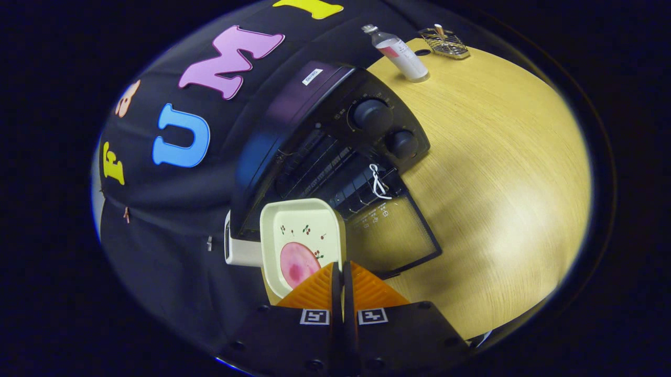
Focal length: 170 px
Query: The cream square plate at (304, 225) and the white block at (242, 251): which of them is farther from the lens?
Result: The white block
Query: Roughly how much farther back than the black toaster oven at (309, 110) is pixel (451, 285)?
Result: Roughly 3.6 cm
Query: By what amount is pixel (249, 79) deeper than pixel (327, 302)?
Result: Roughly 30.1 cm
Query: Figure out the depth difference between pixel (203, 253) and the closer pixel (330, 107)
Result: Roughly 52.9 cm
